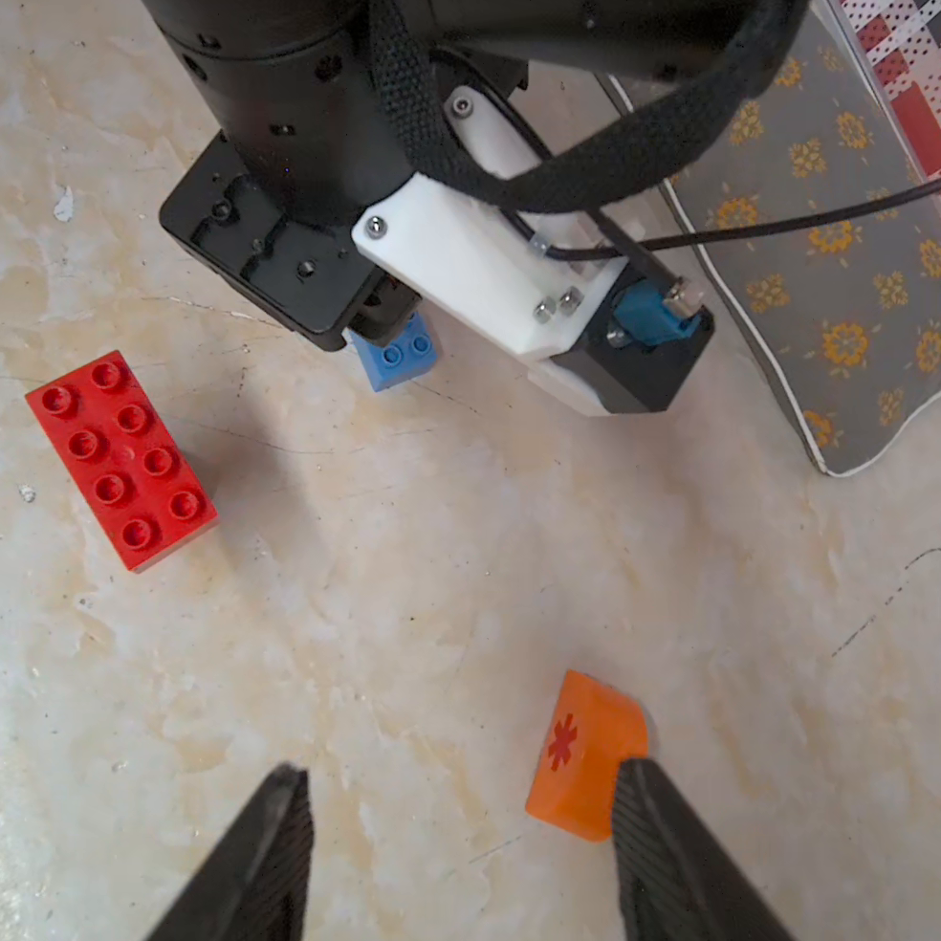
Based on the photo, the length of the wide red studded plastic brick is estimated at 6.5 centimeters.
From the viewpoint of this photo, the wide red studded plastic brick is 21.4 centimeters away.
